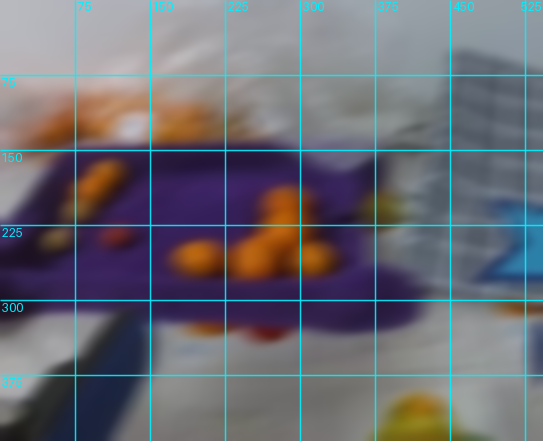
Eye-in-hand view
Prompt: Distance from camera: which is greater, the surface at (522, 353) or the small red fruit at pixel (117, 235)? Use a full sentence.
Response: From the camera's viewpoint, the farther of the surface at (522, 353) and the small red fruit at pixel (117, 235) is the small red fruit at pixel (117, 235).

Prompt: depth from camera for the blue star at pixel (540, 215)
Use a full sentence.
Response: The range from the camera to the blue star at pixel (540, 215) is 15.7 in.

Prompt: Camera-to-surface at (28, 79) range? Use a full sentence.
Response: The surface at (28, 79) appears at a camera distance of 27.1 in.

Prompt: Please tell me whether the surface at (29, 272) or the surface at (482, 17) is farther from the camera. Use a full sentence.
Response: Of the surface at (29, 272) and the surface at (482, 17), the one farther from the camera is the surface at (482, 17).

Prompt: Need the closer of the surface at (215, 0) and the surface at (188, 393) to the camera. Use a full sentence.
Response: In the depth comparison of the surface at (215, 0) and the surface at (188, 393), the closer one is the surface at (188, 393).

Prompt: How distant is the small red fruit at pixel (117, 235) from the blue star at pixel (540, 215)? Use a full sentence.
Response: The small red fruit at pixel (117, 235) lies at a distance from the blue star at pixel (540, 215) of about 15.2 in.

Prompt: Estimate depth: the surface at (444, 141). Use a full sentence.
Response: The camera is separated from the surface at (444, 141) by 18.0 in.

